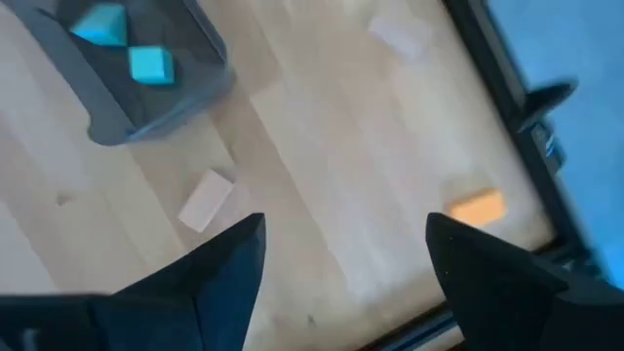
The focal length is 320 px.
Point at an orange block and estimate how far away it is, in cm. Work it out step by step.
Pixel: (478, 210)
Edge pixels: (471, 196), (483, 225)
Size in the image = √((483 - 471)² + (225 - 196)²) = 31 px
Real size ≈ 3.5 cm
Distance = focal length × real size / size in the image = 320 × 3.5 / 31 = 36.1 cm
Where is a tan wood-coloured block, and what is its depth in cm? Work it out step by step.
Pixel: (207, 199)
Edge pixels: (188, 226), (221, 177)
Size in the image = √((221 - 188)² + (226 - 177)²) = 59 px
Real size ≈ 6.2 cm
Distance = focal length × real size / size in the image = 320 × 6.2 / 59 = 33.6 cm
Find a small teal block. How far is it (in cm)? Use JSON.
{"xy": [100, 25], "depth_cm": 30.3}
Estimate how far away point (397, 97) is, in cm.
35.7
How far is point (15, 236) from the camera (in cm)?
34.2
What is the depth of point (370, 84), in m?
0.354
